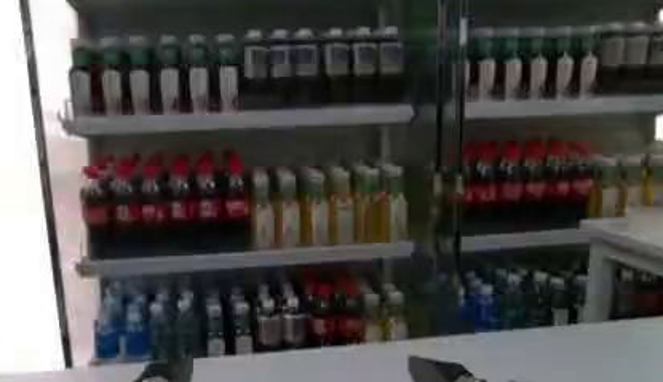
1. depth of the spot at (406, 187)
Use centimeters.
Approximately 148 cm
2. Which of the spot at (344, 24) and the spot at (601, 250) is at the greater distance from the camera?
The spot at (344, 24)
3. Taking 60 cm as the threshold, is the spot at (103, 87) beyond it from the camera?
Yes
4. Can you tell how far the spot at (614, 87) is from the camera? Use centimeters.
Approximately 162 cm
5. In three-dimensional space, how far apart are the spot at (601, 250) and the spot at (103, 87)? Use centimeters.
Approximately 130 cm
